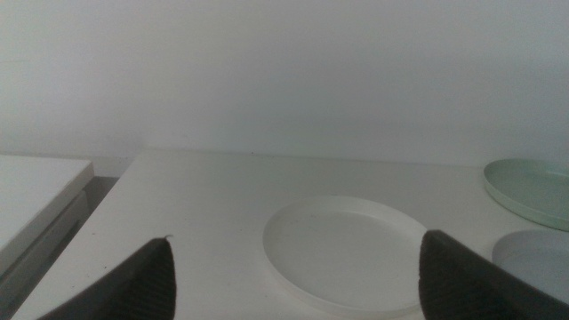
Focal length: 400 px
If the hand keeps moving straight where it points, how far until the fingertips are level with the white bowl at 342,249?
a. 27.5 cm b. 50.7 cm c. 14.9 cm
a
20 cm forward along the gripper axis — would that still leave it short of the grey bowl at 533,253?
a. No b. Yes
b
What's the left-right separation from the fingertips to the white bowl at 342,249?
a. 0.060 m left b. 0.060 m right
b
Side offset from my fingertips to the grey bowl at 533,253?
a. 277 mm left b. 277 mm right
b
